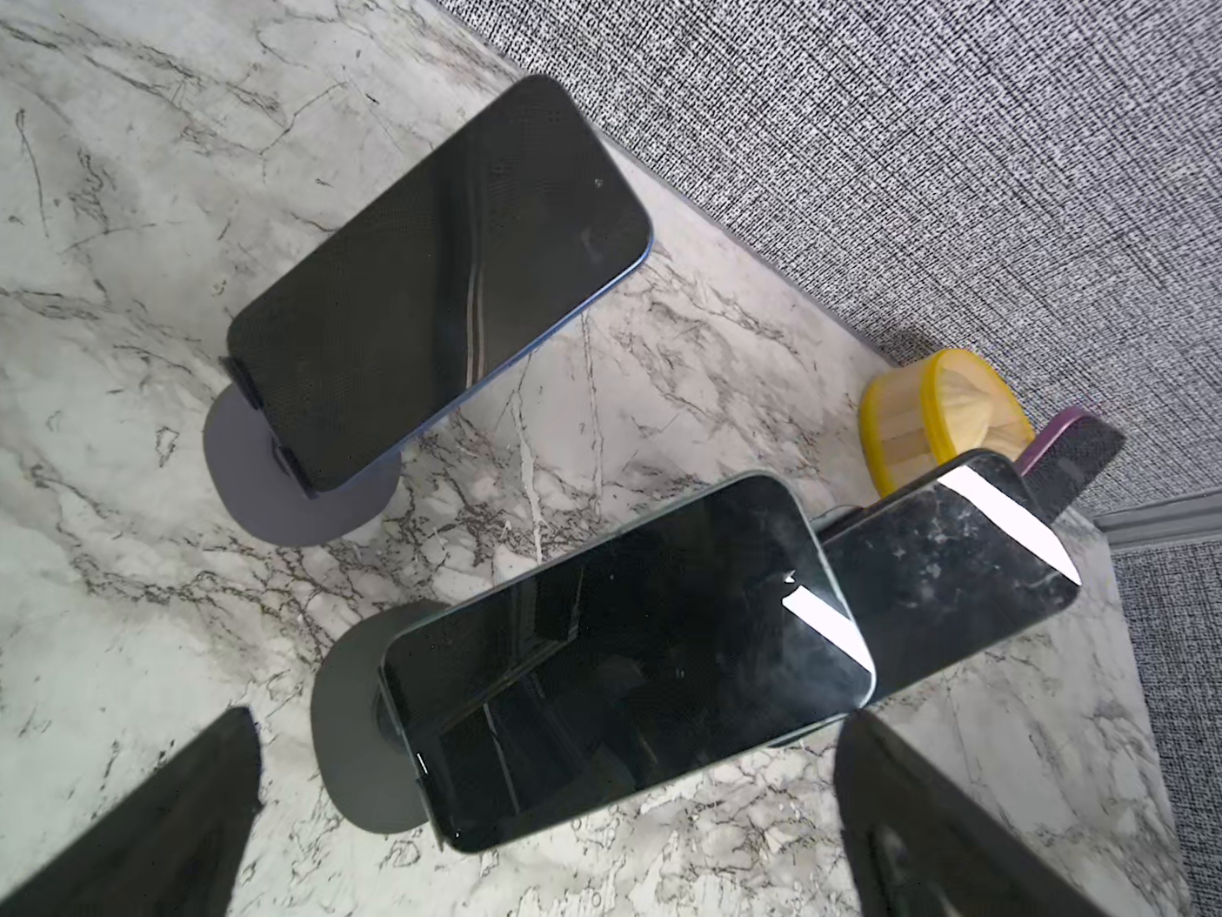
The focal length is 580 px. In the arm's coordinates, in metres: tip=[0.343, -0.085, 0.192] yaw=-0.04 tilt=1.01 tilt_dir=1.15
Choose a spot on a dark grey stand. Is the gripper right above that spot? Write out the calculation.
Dark grey stand: pixel (290, 516)
Spot straight below the gripper: (312, 710)
Error right in the image ≈ -0.020 m
Error up in the image ≈ 0.071 m
Image right, in the arm's axes = (cos(yaw), sin(yaw)) = (cos(-0.04), sin(-0.04)) = (0.999, -0.040)
Image up, in the arm's axes = (-sin(yaw), cos(yaw)) = (0.040, 0.999)
Move = error right × image right + error up × image up = -0.020 × (0.999, -0.040) + 0.071 × (0.040, 0.999) = (-0.017, 0.072) m
Goal = tip + move = (0.343, -0.085) + (-0.017, 0.072) = (0.326, -0.013) m
Length of the move = √((-0.017)² + 0.072²) = 0.074 m
Lined up (within 0.02 m)? 0.074 ≥ 0.02, so no
